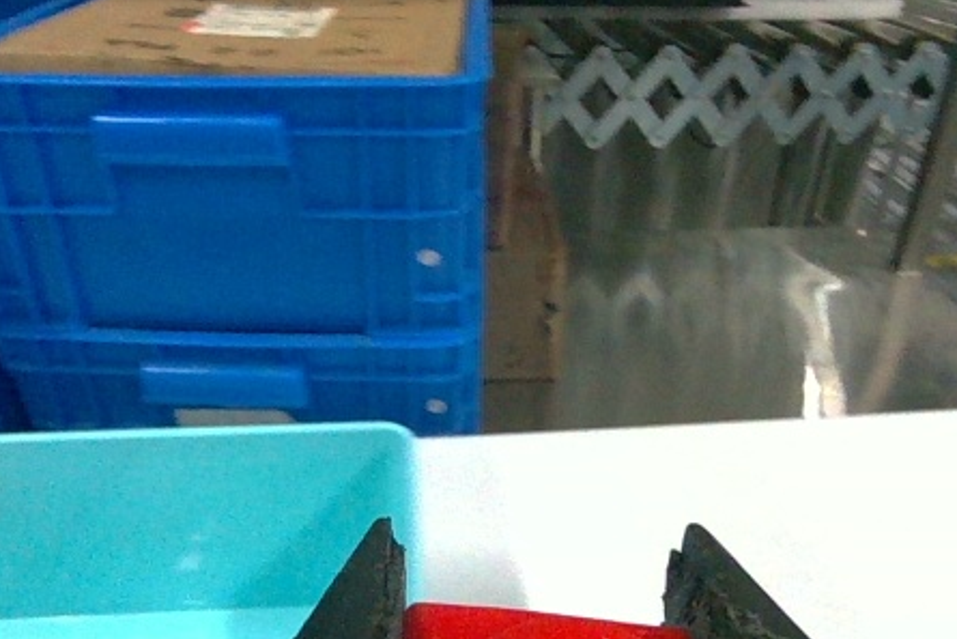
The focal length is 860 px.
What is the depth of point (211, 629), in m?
0.398
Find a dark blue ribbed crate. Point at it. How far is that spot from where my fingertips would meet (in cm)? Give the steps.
Where the fingertips would meet: at (531, 549), depth ≈ 10.1 cm
Dark blue ribbed crate: at (80, 377), depth ≈ 56.0 cm
Forward = object depth − fingertip depth = 56.0 − 10.1 = 45.9 cm
Right of the fingertips ≈ -25.3 cm
Down from the fingertips ≈ -0.8 cm
Total distance = √(forward² + right² + down²) = √(45.9² + (-25.3)² + (-0.8)²) = 52.4 cm
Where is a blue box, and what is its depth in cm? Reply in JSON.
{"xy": [143, 203], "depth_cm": 50.0}
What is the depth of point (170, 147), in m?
0.469
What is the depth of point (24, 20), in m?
0.610
